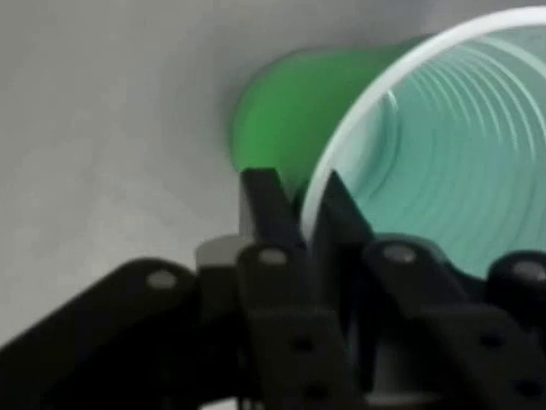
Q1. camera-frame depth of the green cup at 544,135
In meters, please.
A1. 0.21m.

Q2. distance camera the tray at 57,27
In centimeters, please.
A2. 24cm.

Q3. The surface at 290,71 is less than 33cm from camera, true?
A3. Yes.

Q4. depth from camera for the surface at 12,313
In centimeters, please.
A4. 26cm.

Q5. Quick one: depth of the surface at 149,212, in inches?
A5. 10in.

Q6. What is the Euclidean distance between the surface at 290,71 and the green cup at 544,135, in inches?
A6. 3in.

